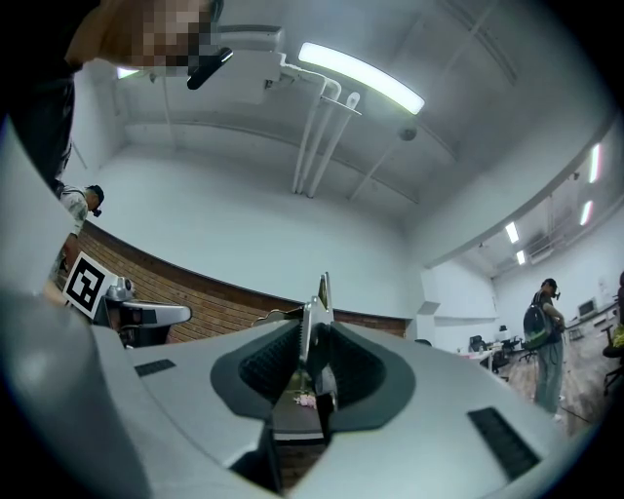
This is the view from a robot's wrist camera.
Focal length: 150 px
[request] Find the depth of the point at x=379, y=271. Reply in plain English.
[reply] Around 1.8 metres.
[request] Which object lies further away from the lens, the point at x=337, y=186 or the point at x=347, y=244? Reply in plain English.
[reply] The more distant is the point at x=337, y=186.
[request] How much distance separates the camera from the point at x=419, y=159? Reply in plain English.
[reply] Roughly 1.7 metres from the viewpoint.
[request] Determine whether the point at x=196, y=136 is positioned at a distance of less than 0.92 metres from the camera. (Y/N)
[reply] N
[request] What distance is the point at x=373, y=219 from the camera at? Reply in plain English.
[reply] Maybe 2.2 metres.
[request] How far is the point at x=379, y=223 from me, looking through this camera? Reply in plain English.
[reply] Looks like 2.2 metres.
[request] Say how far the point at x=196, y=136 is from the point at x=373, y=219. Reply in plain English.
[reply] Estimated: 3.0 metres.
